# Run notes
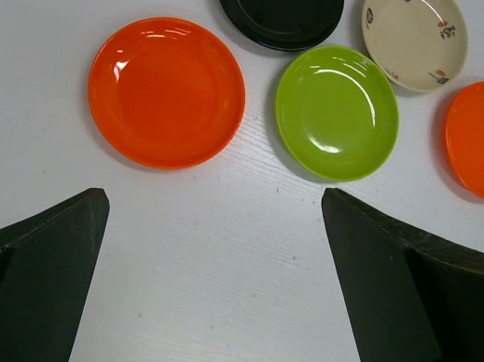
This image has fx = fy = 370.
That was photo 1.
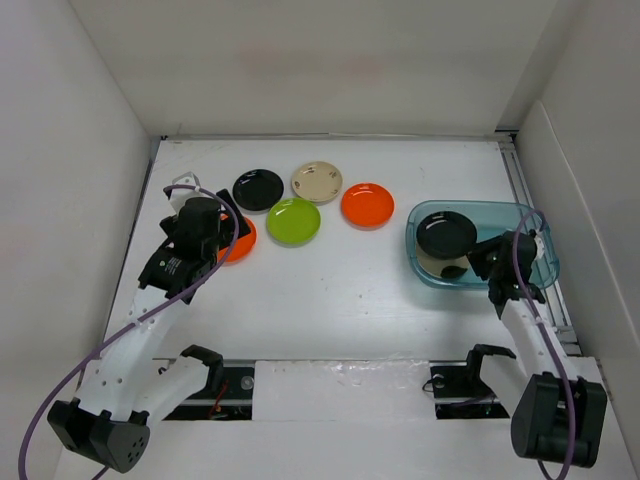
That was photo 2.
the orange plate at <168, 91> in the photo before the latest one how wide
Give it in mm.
152 mm
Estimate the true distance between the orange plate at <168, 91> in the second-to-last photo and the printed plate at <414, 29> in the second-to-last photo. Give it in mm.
316 mm
